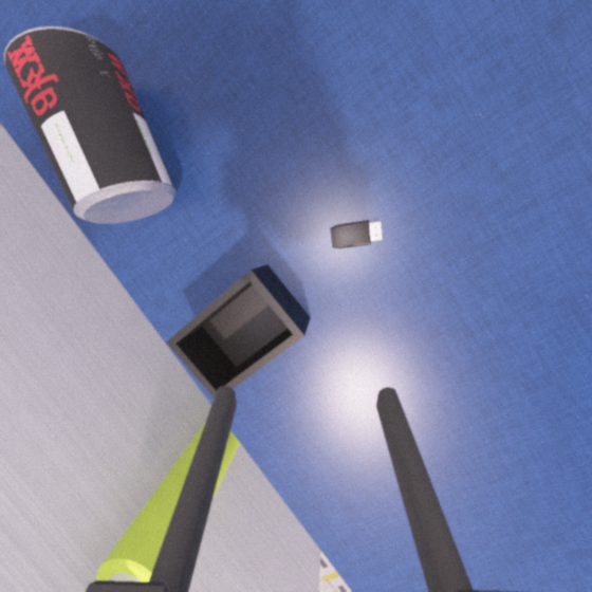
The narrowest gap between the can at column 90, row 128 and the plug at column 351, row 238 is 132 millimeters.
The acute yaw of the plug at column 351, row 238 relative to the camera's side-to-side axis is 8°.
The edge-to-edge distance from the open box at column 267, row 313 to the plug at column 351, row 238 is 55 millimeters.
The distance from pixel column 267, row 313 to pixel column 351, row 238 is 100 millimeters.
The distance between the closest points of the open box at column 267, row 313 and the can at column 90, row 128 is 90 millimeters.
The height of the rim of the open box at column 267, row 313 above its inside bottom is 47 millimeters.
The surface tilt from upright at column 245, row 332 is 90°.
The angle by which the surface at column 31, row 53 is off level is 7°.
